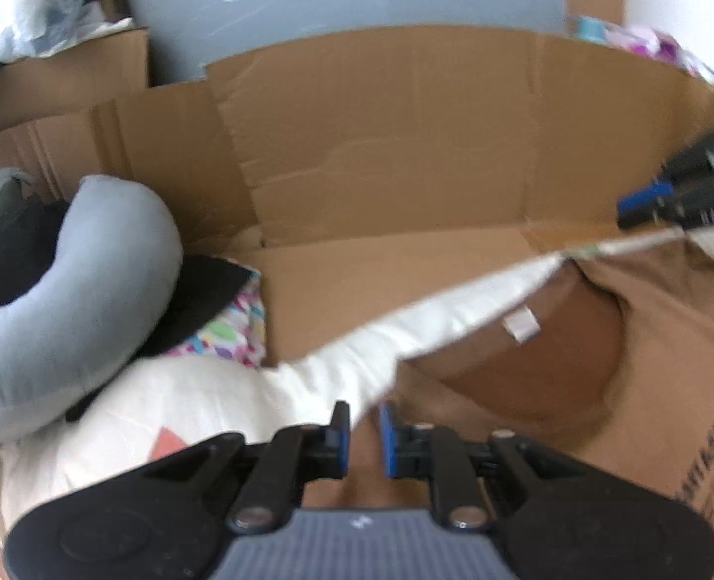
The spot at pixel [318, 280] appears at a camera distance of 37.5 cm.
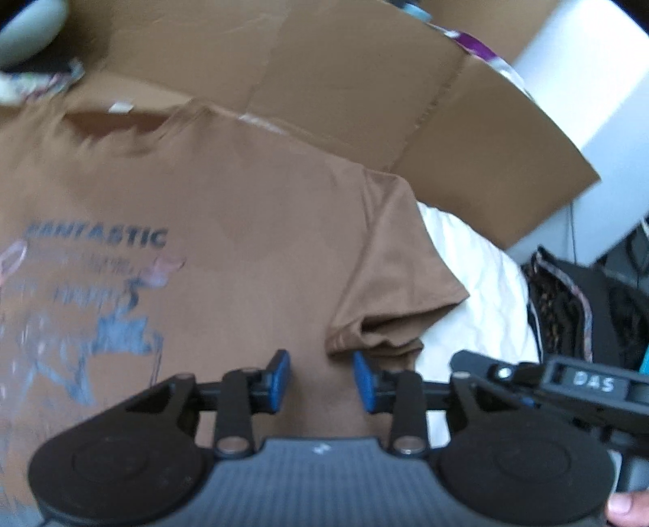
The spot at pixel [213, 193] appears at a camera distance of 22.1 cm.
